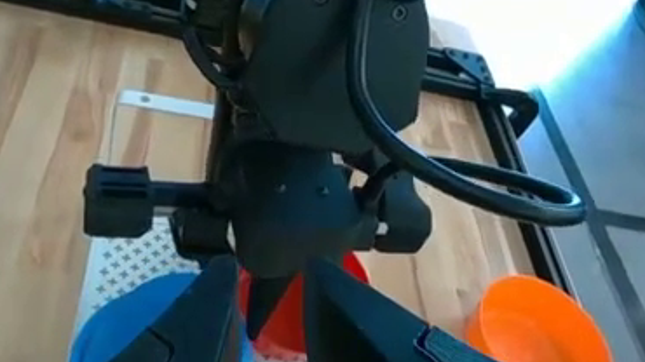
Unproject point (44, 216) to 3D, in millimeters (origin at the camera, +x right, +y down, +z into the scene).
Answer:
(-234, 30, 449)

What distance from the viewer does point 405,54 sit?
0.670 feet

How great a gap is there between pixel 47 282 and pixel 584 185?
221.4cm

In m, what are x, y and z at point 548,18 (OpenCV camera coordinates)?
(1.138, -0.837, 3.148)

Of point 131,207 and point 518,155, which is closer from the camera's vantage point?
point 131,207

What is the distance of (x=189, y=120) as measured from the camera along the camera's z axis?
0.580 meters

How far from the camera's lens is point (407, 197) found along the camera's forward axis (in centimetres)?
31.6

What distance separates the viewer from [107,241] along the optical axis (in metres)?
0.456

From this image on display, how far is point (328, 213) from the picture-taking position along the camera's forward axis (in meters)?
0.246

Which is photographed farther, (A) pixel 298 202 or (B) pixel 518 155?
(B) pixel 518 155

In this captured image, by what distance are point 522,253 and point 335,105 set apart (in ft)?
1.576

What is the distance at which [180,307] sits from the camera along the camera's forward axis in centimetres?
7.9

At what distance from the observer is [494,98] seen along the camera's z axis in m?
0.761

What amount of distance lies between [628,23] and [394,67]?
12.108 feet

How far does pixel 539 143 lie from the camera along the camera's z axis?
93.25 inches

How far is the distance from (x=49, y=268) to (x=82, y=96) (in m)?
0.202

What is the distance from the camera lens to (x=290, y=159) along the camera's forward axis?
0.254 meters

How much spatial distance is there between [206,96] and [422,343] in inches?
22.40

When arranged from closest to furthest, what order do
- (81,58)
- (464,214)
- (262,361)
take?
(262,361)
(81,58)
(464,214)

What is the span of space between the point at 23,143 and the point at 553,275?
527 millimetres

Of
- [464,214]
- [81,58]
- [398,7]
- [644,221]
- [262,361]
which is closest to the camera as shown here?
[398,7]

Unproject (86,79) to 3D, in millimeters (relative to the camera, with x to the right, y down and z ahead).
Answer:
(-247, -107, 565)

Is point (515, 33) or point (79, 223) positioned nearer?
point (79, 223)
